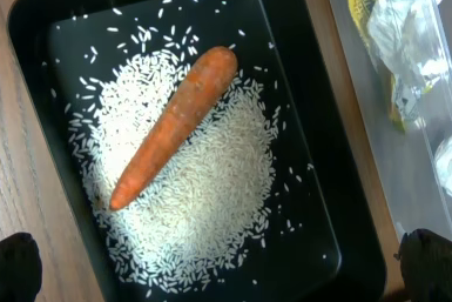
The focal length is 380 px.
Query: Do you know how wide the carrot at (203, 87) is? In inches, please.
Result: It measures about 0.9 in.
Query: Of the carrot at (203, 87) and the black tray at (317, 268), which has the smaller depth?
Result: The carrot is nearer.
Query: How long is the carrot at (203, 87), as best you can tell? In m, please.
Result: 0.129 m or so.
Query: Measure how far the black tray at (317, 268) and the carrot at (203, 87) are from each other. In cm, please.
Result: They're about 17.4 cm apart.
